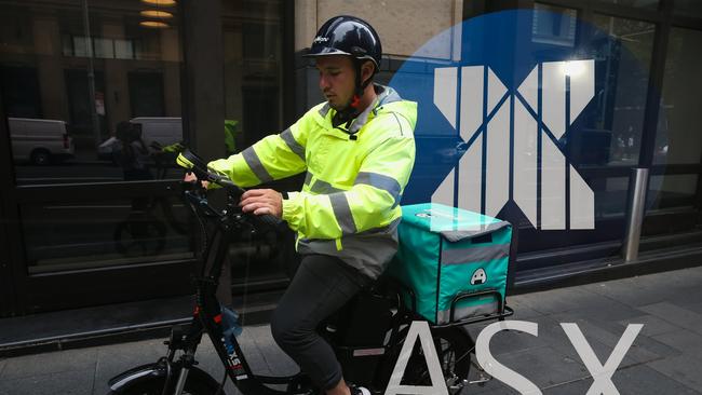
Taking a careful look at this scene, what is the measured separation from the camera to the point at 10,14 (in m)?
3.62

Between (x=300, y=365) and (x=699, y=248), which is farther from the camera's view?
(x=699, y=248)

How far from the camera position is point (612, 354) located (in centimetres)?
373

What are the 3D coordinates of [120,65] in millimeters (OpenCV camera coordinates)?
(-1932, -1108, 3979)

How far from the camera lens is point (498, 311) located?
2535mm

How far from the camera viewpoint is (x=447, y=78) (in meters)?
4.71

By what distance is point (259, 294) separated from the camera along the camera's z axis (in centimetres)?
444

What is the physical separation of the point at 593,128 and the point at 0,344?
6421mm

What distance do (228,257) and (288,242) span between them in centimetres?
62

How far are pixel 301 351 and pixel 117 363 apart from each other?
6.36 feet

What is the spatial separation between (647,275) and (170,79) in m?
5.73

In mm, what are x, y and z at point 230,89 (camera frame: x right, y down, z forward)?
(-1088, -980, 4289)

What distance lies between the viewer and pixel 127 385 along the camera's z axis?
206 centimetres

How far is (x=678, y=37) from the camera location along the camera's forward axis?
6.44m

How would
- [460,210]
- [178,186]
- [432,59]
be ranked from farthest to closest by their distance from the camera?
[432,59] > [460,210] > [178,186]

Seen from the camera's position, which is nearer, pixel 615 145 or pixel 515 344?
pixel 515 344

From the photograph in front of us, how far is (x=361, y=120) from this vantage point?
7.07ft

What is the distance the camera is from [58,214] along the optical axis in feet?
13.0

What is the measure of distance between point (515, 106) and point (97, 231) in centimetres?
414

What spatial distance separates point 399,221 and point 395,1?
2.70 meters

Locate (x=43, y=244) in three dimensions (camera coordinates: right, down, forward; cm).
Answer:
(-257, 39, 398)

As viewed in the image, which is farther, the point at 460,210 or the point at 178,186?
the point at 460,210

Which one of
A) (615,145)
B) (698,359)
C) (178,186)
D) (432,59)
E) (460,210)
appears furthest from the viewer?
(615,145)
